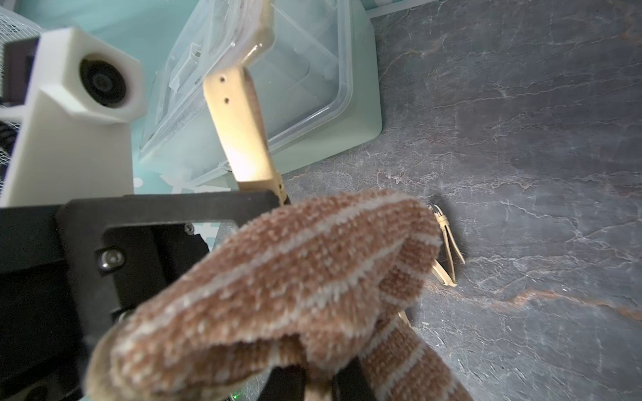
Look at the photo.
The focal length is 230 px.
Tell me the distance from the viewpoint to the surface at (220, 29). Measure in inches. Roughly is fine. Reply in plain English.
In this image, the depth of the surface at (220, 29) is roughly 9 inches.

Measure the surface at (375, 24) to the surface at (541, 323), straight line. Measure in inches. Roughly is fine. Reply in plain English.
The distance from the surface at (375, 24) to the surface at (541, 323) is 17 inches.

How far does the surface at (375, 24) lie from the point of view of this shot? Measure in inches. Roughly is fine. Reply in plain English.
The z-distance from the camera to the surface at (375, 24) is 15 inches.

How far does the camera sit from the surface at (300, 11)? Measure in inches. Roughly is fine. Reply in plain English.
The z-distance from the camera to the surface at (300, 11) is 9 inches.

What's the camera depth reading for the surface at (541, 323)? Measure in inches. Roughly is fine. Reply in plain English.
The distance between the lens and the surface at (541, 323) is 8 inches.

